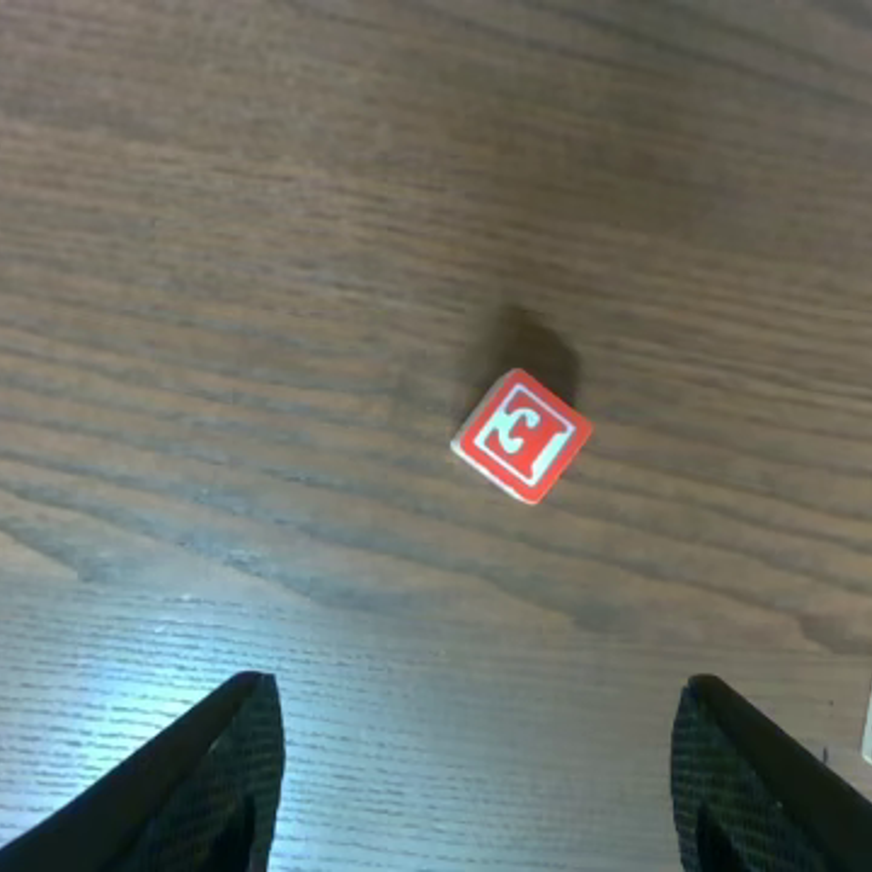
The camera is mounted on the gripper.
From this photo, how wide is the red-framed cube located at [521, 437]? Close to 3.1 centimeters.
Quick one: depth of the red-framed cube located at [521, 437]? Roughly 23.0 centimeters from the viewpoint.
